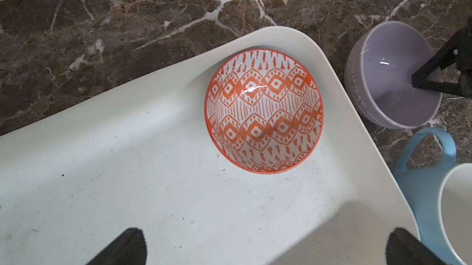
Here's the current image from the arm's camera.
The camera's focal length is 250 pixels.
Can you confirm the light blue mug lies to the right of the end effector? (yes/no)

Yes

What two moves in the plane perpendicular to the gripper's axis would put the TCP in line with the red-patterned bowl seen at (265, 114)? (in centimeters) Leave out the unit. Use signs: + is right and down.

(0.3, 4.8)

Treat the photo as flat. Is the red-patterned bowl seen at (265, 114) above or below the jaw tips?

Above

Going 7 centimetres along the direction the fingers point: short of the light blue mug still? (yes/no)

Yes

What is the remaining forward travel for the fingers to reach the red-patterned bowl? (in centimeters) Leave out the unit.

18.3

